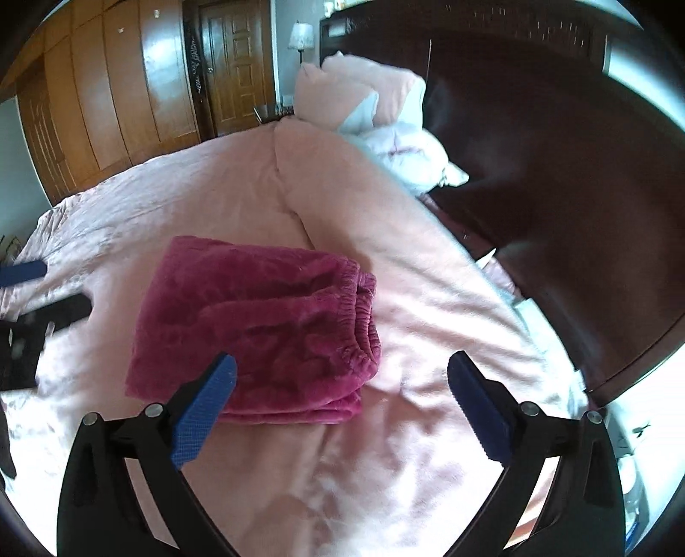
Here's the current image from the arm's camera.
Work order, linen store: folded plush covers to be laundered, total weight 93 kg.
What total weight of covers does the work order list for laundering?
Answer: The work order lists a total weight of 93 kg.
does the point seen at (256,318) exceed 5.8 in in distance from the camera
True or false?
Answer: true
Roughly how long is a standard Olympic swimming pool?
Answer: 50 metres
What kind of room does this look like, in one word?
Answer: Bedroom
distance camera the dark headboard seen at (535,148)
Measure in inches.
Answer: 14 in
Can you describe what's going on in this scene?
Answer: A folded magenta cloth lies on a bed with a pale pink cover, between the dark fingers of a gripper. Pillows are piled near a dark headboard, and wooden panelling and a door can be seen in the background.
What depth does the camera see the spot at (254,478) at? Measure in inches.
Answer: 9 in
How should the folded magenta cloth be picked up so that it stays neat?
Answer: Grip all of its layers together and lift slowly so it doesn't unfold.
Compute the depth of the spot at (455,152) in camera coordinates. Measure in inches.
Answer: 23 in
